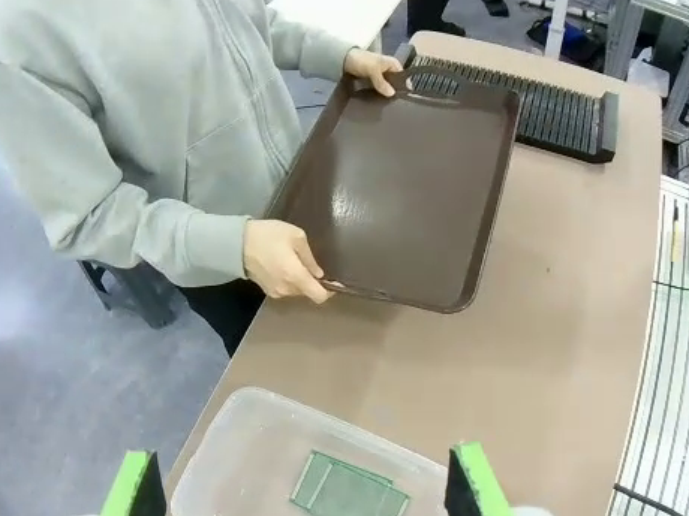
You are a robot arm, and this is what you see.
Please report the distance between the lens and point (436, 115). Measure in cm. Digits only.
78.6
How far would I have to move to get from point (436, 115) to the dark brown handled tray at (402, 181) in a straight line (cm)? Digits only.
13.7
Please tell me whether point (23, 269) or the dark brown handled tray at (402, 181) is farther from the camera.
point (23, 269)
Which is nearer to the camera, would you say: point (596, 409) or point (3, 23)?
point (3, 23)
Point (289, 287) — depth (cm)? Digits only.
61.2
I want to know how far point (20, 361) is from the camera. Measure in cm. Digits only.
180.1
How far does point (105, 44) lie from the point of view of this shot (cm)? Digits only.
51.1
